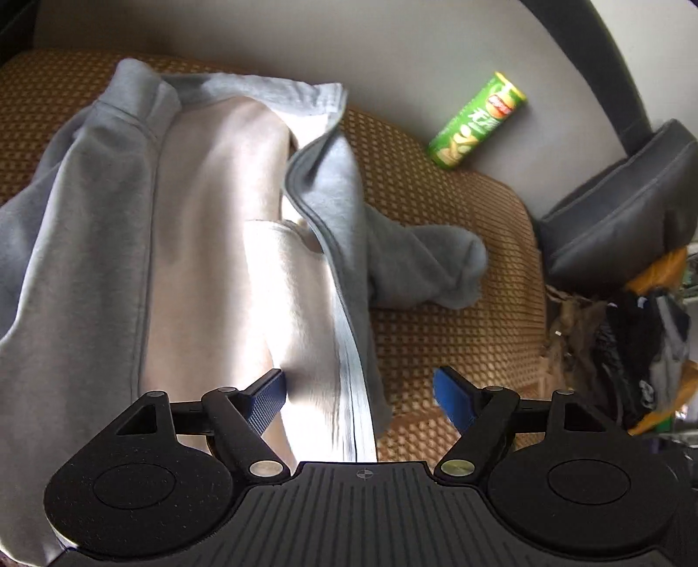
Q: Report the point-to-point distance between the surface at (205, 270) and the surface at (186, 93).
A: ~0.224 meters
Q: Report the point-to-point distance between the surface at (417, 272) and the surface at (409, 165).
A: ~0.202 meters
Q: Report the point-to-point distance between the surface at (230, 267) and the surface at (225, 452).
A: ~0.209 meters
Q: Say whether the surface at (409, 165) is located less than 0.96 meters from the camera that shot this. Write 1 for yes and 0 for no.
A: 1
